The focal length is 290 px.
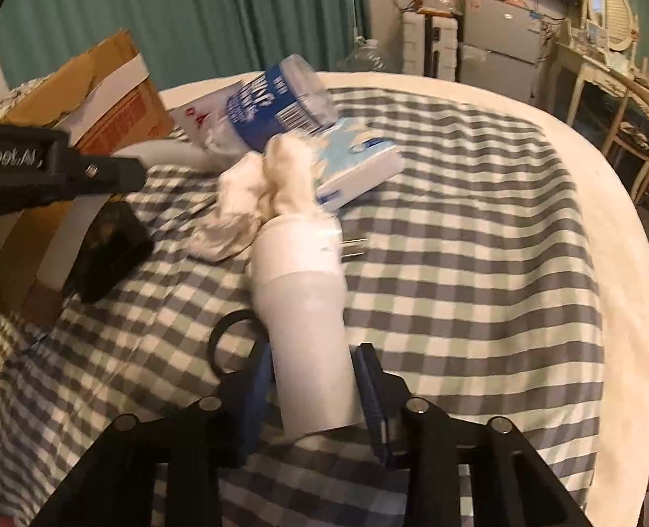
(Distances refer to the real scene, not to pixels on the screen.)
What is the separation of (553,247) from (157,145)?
0.235 metres

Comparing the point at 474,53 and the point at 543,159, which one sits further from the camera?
the point at 474,53

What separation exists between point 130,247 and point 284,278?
0.119 meters

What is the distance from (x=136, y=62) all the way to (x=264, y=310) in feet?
0.942

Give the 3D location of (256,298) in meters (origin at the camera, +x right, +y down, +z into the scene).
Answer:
(-0.029, 0.015, 0.120)

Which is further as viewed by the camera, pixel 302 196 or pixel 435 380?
pixel 302 196

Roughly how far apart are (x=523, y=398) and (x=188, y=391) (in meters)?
0.148

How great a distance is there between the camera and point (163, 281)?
0.161 meters

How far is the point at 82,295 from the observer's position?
0.476ft

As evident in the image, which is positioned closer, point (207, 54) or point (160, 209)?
point (160, 209)

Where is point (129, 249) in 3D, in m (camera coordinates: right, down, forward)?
(-0.126, -0.010, 0.158)

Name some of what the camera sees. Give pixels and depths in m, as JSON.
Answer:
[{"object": "white bottle", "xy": [307, 316], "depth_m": 0.110}, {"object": "checked cloth", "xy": [478, 240], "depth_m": 0.146}]

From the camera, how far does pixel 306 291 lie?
0.113m

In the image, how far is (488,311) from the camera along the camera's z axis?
12.4 cm

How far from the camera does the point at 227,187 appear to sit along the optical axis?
13.9 centimetres

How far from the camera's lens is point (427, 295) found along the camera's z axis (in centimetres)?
13.4

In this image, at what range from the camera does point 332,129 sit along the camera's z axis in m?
0.179

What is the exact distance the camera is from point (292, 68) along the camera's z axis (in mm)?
155
